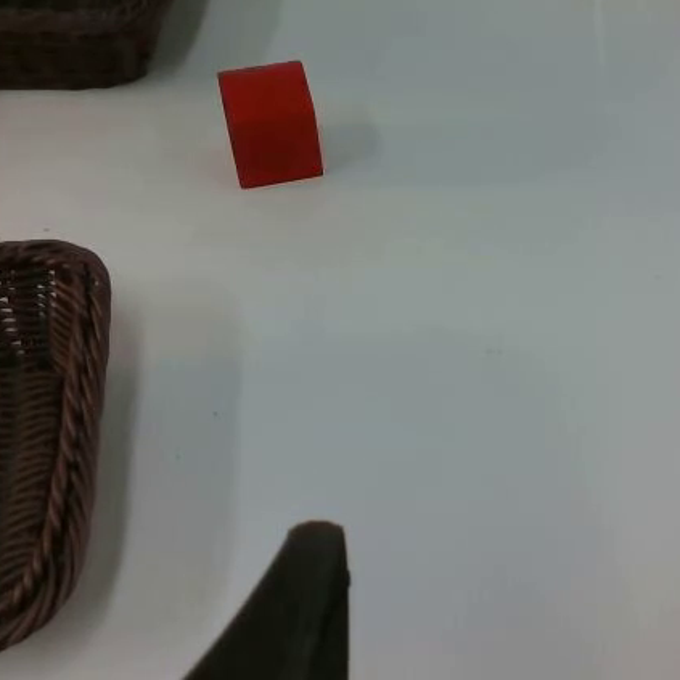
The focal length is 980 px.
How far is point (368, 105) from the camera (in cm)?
61.2
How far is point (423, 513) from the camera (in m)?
0.426
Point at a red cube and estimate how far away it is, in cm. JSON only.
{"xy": [267, 100], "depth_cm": 53.5}
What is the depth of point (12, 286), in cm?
45.8
